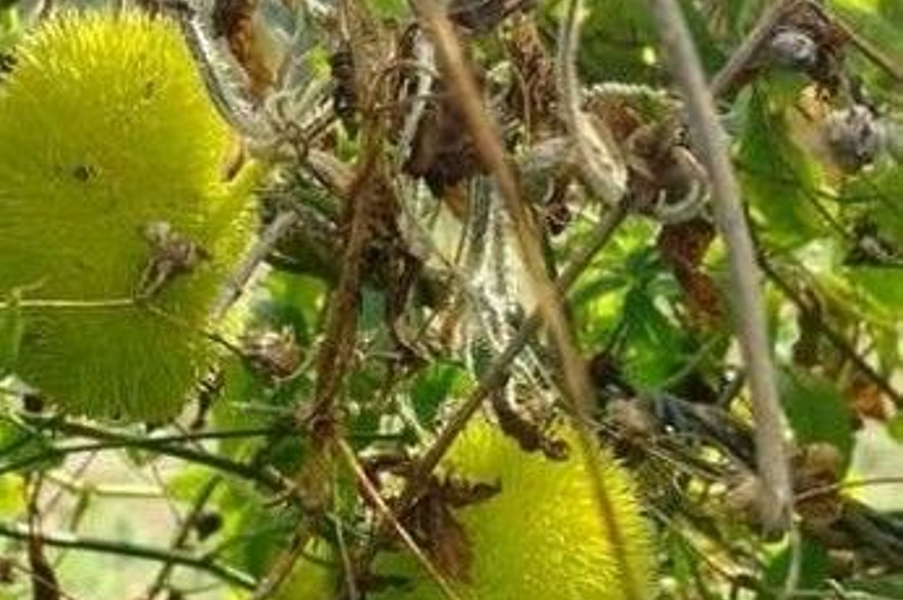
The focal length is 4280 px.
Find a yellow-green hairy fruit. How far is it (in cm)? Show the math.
Position in the image: (108, 217)
Opposite edges: (103, 14), (113, 416)
Size in pixels = √((113 − 103)² + (416 − 14)²) = 402 px
True size ≈ 6.2 cm
Distance from the camera = focal length × true size / size in pixels = 4280 × 6.2 / 402 = 66.0 cm
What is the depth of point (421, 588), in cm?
66.0
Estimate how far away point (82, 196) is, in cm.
65.2
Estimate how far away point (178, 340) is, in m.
0.66
